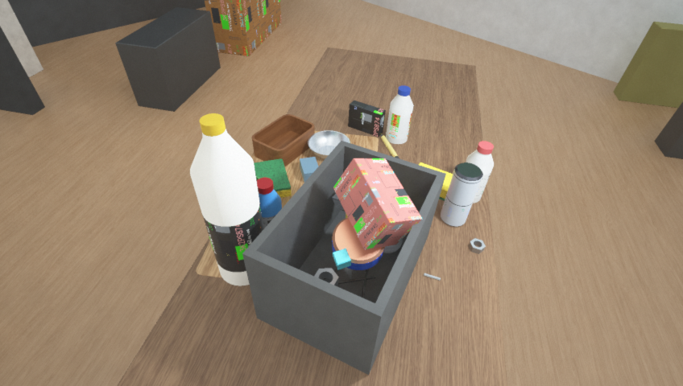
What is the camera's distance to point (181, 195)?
1854 mm

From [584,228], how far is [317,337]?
1.706 meters

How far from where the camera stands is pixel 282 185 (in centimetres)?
82.4

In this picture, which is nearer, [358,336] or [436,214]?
[358,336]

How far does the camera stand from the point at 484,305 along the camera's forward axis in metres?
0.659

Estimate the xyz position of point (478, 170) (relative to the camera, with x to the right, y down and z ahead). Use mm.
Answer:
(257, -42, 717)

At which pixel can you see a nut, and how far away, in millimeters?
[476, 248], 734 millimeters

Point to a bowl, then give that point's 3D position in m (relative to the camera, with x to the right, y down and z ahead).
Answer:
(325, 142), at (-0.040, -0.129, 0.979)

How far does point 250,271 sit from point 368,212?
0.607 ft

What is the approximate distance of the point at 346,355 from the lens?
0.556m

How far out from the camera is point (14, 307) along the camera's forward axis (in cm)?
139.3

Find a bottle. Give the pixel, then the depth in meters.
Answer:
(226,197), 0.525 meters

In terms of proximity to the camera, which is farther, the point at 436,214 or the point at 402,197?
the point at 436,214

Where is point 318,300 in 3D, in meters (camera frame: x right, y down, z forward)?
(-0.030, 0.139, 0.493)

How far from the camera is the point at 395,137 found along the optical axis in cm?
98.8

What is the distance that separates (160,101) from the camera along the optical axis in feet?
7.781

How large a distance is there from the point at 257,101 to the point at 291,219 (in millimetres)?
2112

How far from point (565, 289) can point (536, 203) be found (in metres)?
0.506

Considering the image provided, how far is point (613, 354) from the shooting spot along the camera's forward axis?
53.14 inches

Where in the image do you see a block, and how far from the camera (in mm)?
(308, 166), 874 mm

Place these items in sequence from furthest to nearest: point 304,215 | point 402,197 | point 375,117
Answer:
point 375,117, point 304,215, point 402,197
